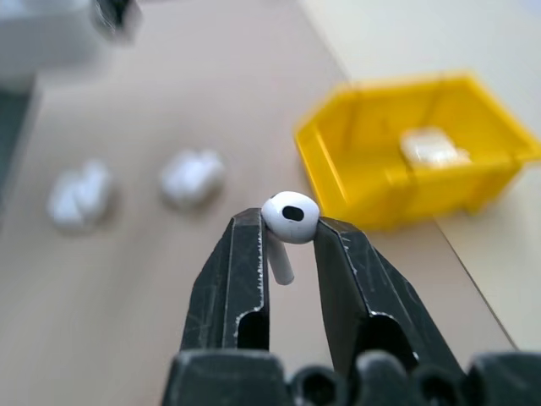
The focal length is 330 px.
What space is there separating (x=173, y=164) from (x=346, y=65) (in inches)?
10.52

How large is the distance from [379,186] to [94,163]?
0.26 meters

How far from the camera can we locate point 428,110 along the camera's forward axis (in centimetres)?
31.5

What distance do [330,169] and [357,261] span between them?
0.20 metres

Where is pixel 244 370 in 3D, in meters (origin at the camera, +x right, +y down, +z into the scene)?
(-0.003, 0.024, 0.047)

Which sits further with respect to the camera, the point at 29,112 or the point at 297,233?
the point at 29,112

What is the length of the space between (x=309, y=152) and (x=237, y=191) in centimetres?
7.3

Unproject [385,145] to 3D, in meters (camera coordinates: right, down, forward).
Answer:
(0.120, -0.059, 0.333)

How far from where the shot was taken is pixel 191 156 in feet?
1.00

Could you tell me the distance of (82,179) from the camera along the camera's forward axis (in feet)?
0.93

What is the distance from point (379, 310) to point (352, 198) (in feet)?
0.61

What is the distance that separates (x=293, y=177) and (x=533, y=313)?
21.3 centimetres

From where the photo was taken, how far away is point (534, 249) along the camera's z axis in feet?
0.90

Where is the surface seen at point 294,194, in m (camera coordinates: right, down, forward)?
(0.009, -0.003, 0.100)

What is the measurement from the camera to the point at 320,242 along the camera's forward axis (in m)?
0.09

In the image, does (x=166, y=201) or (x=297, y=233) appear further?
(x=166, y=201)

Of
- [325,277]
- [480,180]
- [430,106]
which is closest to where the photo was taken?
[325,277]

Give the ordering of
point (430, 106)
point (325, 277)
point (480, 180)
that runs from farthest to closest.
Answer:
point (430, 106)
point (480, 180)
point (325, 277)

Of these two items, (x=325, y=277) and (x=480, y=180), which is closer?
(x=325, y=277)

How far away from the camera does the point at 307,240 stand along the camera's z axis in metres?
0.09

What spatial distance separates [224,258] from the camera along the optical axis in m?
0.07

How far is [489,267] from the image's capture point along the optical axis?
0.27m

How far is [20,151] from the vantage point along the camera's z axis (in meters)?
0.33
